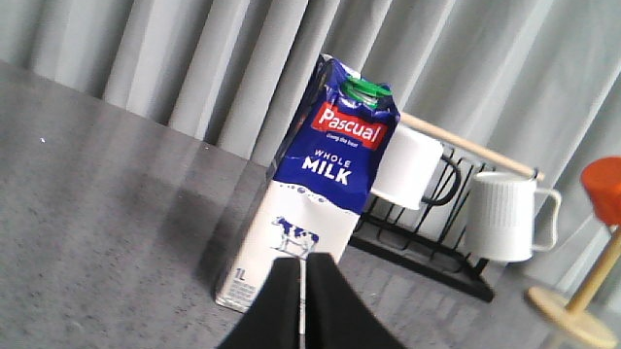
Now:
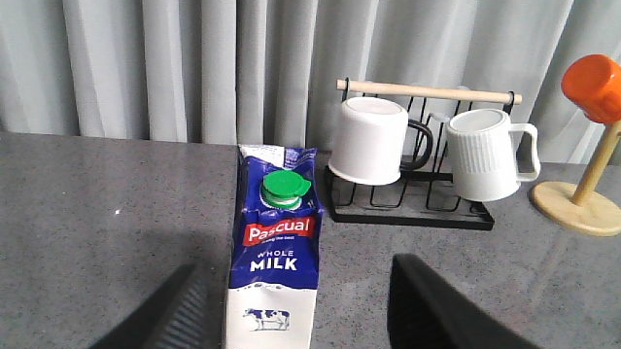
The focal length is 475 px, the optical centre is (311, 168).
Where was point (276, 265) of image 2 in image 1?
[328, 173]
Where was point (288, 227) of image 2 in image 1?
[356, 131]
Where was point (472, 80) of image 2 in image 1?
hidden
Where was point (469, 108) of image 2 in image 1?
[494, 170]
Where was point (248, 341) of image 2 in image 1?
[262, 261]
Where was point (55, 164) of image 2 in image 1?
[72, 104]
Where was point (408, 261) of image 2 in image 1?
on the gripper
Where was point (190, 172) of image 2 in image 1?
[202, 158]
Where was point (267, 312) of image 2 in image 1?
[297, 230]
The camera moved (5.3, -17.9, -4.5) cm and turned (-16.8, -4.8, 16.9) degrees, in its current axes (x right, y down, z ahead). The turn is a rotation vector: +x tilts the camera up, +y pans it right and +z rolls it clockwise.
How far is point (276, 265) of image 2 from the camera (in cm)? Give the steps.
In image 1: (328, 173)
Lens distortion: small
Without the rotation = (328, 173) rotated by (16.8, 4.8, -16.9) degrees = (349, 20)
Parallax in y = 20 - 265 = -245 px
Pixels from centre = 20 - 168 = -148 px
Depth = (focal length * move down - pixels from centre * move ahead) / parallax = (475 * (-17.9) - (-148) * (-4.5)) / (-245) = (-8502.5 - 666) / (-245) = -9168.5 / (-245) = 37.4 cm
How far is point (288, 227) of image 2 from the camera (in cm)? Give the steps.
In image 1: (356, 131)
Lens distortion: small
Without the rotation = (356, 131) rotated by (16.8, 4.8, -16.9) degrees = (366, -35)
Parallax in y = -35 - 227 = -262 px
Pixels from centre = -35 - 168 = -203 px
Depth = (focal length * move down - pixels from centre * move ahead) / parallax = (475 * (-17.9) - (-203) * (-4.5)) / (-262) = (-8502.5 - 913.5) / (-262) = -9416 / (-262) = 35.9 cm
